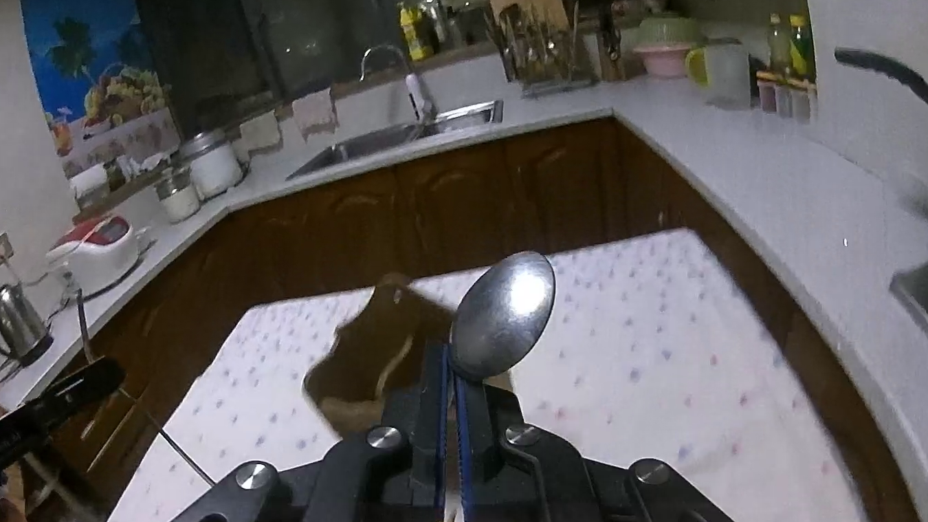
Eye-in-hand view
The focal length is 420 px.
Straight-line distance, the cloth near x=655, y=359 to the spoon near x=502, y=316: 35.9 cm.
The spoon near x=502, y=316 measures 3.6 cm across.
In the comparison between the spoon near x=502, y=316 and the cloth near x=655, y=359, the closer to the camera is the spoon.
